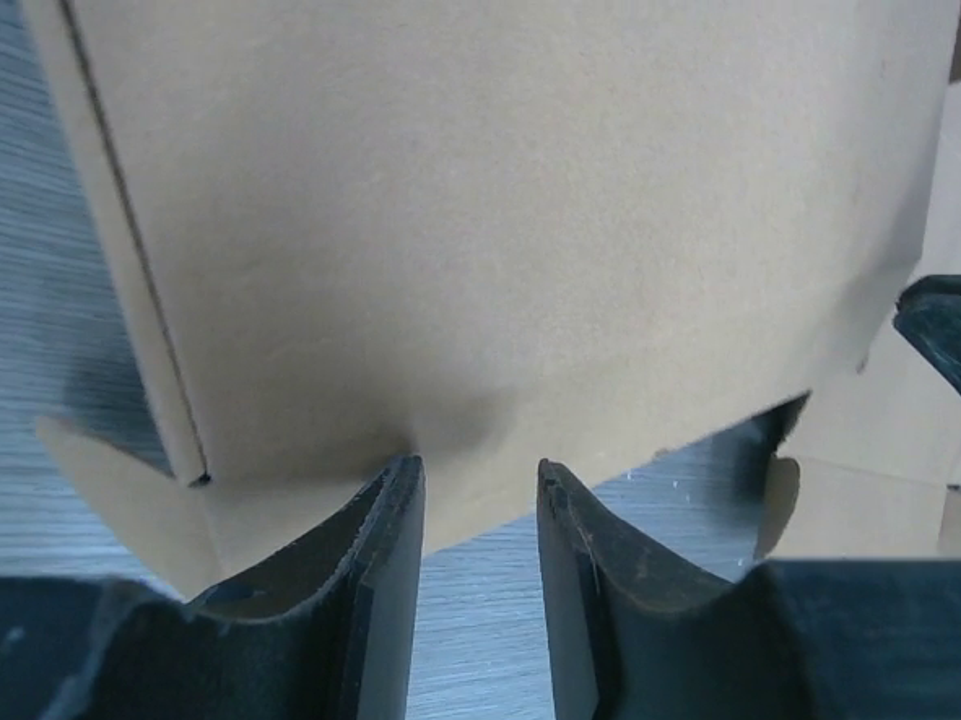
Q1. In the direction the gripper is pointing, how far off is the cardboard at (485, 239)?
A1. About 30 mm

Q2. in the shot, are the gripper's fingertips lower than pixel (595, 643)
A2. No

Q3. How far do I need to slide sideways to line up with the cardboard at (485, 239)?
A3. Right by 2 mm

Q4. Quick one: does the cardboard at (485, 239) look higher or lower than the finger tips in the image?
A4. Higher

